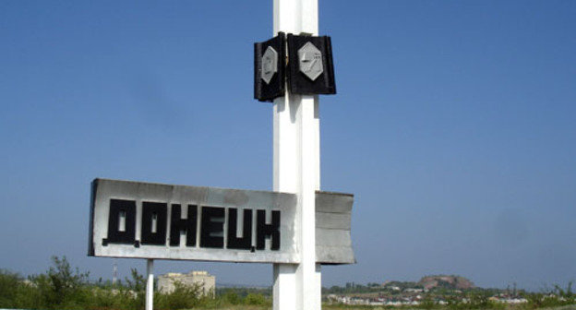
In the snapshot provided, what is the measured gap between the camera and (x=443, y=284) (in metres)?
78.9

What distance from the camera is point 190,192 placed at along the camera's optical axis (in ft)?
66.0

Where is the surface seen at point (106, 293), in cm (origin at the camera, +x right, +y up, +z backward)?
(-907, -695, -3800)

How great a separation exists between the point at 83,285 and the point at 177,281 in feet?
17.3

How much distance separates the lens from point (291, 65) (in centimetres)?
2144

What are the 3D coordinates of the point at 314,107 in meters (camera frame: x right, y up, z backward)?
(0.76, 1.38, -22.05)

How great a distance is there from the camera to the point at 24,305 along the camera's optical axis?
1411 inches

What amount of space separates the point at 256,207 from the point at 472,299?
18.5 m

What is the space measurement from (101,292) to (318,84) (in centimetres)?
2137

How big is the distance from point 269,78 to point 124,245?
254 inches

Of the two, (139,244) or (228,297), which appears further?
(228,297)

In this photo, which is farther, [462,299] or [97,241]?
[462,299]

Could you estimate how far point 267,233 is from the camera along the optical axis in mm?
20859

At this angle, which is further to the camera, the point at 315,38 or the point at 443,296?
the point at 443,296

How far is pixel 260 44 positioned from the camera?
22469mm

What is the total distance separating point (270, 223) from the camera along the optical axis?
20.9 meters

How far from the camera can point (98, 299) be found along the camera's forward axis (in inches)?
1452

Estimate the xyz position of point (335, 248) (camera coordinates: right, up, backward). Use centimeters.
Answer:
(135, -267, -2164)

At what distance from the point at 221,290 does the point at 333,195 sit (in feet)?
72.3

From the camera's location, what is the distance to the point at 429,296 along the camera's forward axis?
38500 mm

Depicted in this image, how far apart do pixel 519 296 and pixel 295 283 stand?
19159 mm
